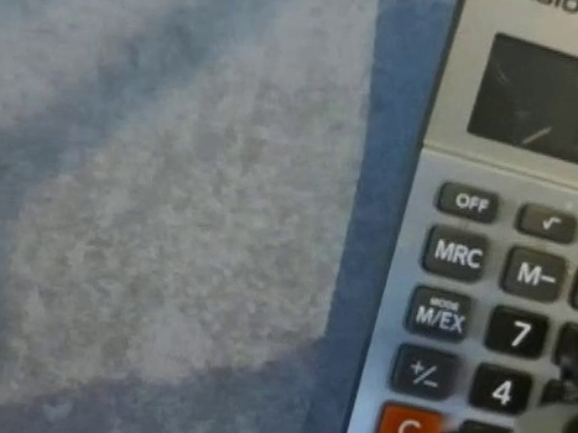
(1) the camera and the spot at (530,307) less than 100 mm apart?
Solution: no
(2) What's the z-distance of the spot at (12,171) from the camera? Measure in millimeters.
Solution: ~218 mm
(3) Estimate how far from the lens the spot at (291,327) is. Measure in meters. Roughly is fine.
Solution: ~0.22 m
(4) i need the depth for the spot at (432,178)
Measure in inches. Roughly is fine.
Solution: ~8 in
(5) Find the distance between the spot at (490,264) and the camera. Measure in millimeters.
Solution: ~204 mm
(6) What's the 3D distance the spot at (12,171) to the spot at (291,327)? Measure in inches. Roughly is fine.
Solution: ~3 in
